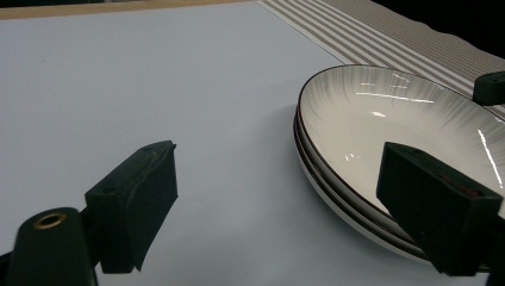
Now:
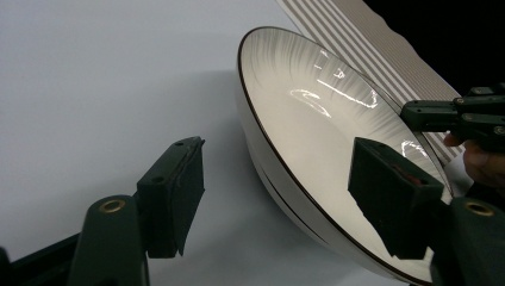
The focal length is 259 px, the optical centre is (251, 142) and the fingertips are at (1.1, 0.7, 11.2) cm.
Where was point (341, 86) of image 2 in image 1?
[399, 92]
